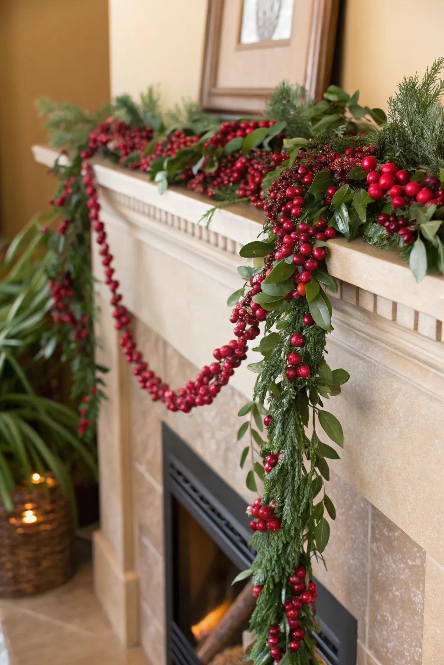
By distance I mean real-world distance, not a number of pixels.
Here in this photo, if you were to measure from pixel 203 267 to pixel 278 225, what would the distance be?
50cm

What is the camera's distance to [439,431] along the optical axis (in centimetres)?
71

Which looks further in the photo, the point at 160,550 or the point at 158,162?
the point at 160,550

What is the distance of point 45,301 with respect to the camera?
2125 mm

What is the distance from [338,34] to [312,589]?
835 mm

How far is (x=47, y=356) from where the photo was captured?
6.30 ft

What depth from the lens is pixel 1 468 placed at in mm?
1970

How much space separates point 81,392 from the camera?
215 centimetres

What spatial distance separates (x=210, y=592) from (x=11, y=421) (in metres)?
0.76

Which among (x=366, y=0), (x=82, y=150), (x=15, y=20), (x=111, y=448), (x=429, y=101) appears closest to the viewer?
(x=429, y=101)

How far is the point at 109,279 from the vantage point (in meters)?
1.67

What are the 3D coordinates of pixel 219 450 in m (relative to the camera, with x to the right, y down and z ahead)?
(0.00, 0.24, 1.42)

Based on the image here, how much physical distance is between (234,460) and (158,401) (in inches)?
16.5

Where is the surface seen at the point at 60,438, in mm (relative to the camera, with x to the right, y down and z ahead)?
(-512, 338, 2207)

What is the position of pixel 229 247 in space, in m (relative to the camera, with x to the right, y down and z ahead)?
(0.01, -0.13, 1.08)

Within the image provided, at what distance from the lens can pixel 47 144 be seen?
9.46ft

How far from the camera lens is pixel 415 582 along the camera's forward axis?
33.7 inches

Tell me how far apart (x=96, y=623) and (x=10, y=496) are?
1.58ft

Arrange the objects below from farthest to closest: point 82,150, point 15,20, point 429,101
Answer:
point 15,20 → point 82,150 → point 429,101

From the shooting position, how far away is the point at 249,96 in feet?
4.28

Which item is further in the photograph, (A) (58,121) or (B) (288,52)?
(A) (58,121)

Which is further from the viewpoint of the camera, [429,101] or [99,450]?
[99,450]

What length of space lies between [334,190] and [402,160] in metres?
0.08
